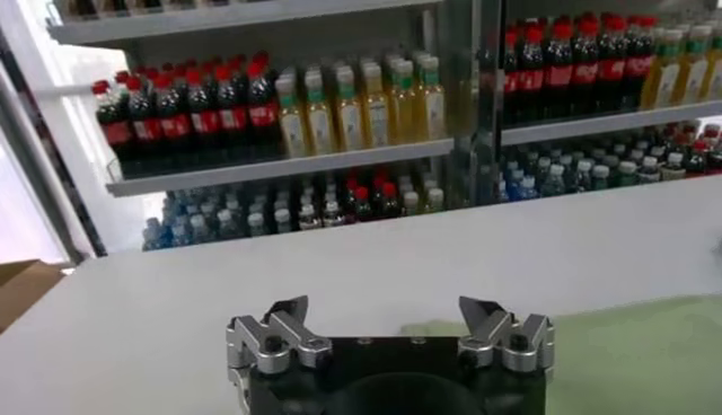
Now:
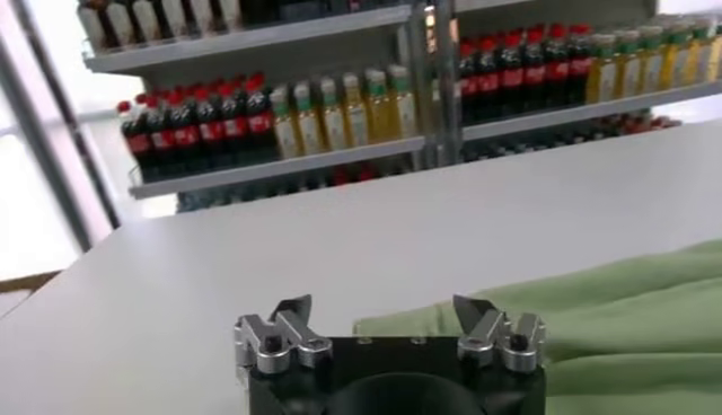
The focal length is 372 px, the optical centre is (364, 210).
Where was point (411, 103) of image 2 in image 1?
[440, 99]
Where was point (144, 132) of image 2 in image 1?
[125, 119]
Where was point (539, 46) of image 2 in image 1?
[595, 40]
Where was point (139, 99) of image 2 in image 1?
[119, 79]
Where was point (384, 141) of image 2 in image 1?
[407, 142]
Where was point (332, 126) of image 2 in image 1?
[347, 123]
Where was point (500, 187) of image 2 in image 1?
[604, 247]
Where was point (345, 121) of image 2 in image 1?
[363, 117]
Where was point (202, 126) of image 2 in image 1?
[194, 116]
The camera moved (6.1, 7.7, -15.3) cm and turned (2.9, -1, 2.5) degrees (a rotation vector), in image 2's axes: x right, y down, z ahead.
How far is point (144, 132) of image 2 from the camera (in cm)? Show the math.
Match in image 1: (125, 119)
Lens distortion: small
Corrected for the turn = (125, 119) rotated by (-2.9, 1, -2.5) degrees = (133, 150)
Shift in y = 150 - 132 = 18 px
Pixels from centre = 150 - 210 = -60 px
Depth = (focal length * move down - pixels from centre * move ahead) / shift = (372 * 7.7 - (-60) * (-15.3)) / 18 = (2864.4 - 918) / 18 = 1946.4 / 18 = 108.1 cm
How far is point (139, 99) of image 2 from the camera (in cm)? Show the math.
Match in image 1: (119, 79)
Lens distortion: small
Corrected for the turn = (119, 79) rotated by (-2.9, 1, -2.5) degrees = (127, 111)
Shift in x = 127 - 139 = -12 px
Pixels from centre = 127 - 364 = -237 px
Depth = (focal length * move right - pixels from centre * move ahead) / shift = (372 * 6.1 - (-237) * (-15.3)) / (-12) = (2269.2 - 3626.1) / (-12) = -1356.9 / (-12) = 113.1 cm
